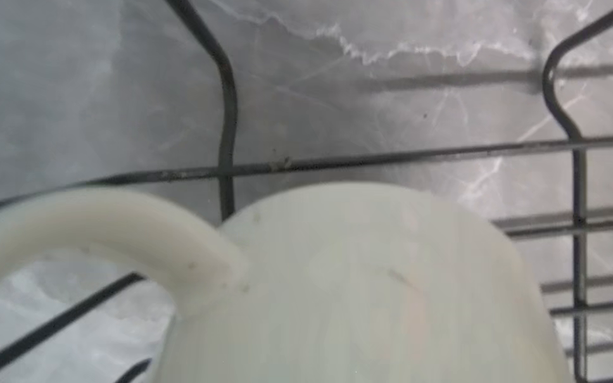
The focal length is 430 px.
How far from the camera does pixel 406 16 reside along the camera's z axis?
13.8 centimetres

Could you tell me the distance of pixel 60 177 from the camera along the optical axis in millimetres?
146

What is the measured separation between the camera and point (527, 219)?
0.491ft

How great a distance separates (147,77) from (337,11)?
6.4 cm

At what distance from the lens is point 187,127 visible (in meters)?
0.143

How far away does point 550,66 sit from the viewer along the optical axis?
137mm

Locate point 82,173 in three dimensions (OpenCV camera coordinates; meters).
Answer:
(-0.069, -0.006, 0.145)

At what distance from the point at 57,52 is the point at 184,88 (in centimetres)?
3.8

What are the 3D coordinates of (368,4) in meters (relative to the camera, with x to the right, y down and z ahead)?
(0.021, -0.059, 0.138)

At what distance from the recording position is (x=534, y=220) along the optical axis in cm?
15.0

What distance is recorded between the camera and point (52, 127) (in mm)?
143

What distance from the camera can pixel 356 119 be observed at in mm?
144

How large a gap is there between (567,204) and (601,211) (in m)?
0.014

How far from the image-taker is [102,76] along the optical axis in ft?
0.462

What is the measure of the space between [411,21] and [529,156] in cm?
6.3

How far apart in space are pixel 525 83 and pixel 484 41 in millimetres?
21

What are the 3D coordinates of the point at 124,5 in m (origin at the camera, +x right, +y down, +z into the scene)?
(-0.055, -0.055, 0.138)
